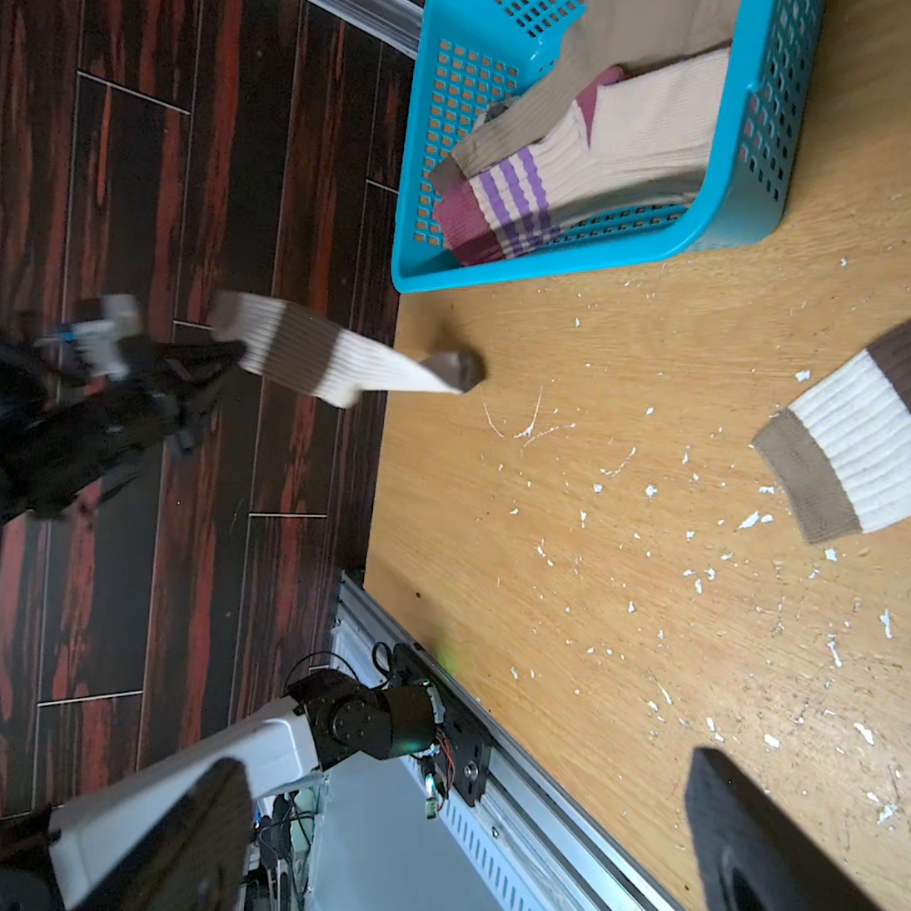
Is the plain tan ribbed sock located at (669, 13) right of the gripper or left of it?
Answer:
right
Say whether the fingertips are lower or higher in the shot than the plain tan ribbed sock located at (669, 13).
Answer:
lower
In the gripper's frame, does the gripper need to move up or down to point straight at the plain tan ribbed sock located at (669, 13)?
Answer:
up
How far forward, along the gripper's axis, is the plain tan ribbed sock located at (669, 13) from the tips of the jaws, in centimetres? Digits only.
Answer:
37.2
